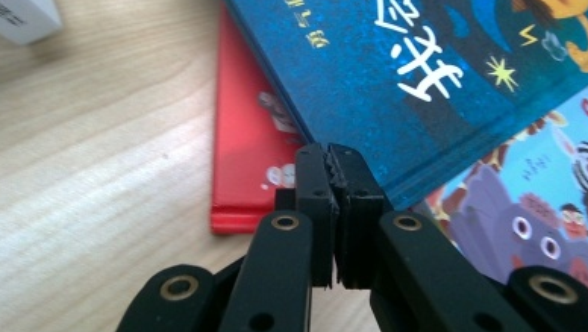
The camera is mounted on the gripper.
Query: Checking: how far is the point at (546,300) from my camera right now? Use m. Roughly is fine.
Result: About 0.05 m
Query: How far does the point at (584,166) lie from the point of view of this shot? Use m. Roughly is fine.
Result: About 0.16 m
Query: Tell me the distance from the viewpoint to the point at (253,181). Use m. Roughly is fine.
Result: About 0.12 m
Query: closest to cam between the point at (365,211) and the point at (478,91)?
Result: The point at (365,211)
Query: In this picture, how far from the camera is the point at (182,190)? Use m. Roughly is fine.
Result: About 0.12 m
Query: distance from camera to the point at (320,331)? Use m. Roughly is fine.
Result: About 0.12 m
